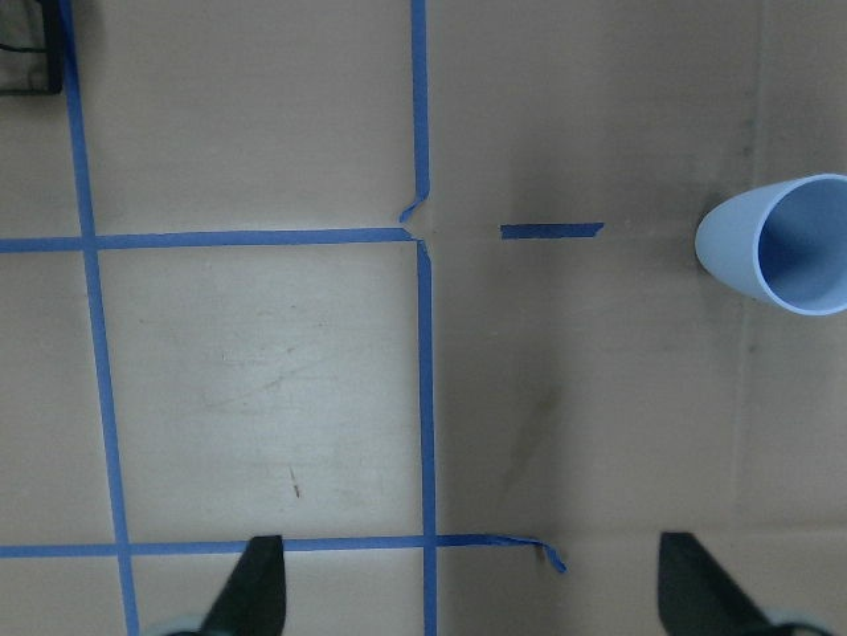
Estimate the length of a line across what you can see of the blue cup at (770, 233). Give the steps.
True span ≈ 7.2 cm
Opposite edges: (770, 184), (770, 304)
Span in pixels = 304 - 184 = 120 px
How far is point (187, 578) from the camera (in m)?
0.488
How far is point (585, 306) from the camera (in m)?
0.454
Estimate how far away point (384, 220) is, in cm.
44.2
